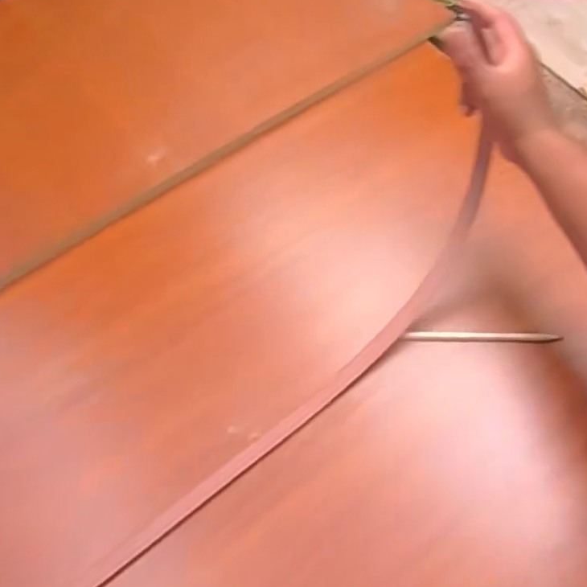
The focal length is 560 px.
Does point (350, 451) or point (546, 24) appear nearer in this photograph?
point (350, 451)

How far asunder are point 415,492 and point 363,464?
5.6 centimetres

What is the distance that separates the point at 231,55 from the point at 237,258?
13.24 inches

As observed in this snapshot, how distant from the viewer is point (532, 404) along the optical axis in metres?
0.56

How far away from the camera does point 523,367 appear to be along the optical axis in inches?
22.59

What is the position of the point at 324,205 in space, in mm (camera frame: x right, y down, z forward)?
(48, -118, 739)

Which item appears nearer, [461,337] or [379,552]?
[379,552]

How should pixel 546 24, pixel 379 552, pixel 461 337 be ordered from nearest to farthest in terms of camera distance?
pixel 379 552, pixel 461 337, pixel 546 24

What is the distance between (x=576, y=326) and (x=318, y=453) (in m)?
0.30

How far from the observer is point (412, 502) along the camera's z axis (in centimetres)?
54.5

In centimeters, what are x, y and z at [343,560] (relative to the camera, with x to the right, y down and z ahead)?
(5.4, 23.5, 53.6)

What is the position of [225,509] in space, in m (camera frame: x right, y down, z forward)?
(-0.051, 0.194, 0.569)

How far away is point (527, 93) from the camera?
0.41 m

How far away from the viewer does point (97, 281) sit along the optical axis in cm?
75.3

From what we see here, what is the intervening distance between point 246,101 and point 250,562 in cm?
57.2

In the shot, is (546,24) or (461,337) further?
(546,24)

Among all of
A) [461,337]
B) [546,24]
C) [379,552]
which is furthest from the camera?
[546,24]

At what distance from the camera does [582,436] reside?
21.03 inches

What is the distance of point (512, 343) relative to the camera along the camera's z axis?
58.3 cm

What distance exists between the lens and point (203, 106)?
80.7 centimetres

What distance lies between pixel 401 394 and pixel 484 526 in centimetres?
14.3

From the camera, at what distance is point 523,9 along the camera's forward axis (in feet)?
2.97

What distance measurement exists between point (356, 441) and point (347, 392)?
0.05m
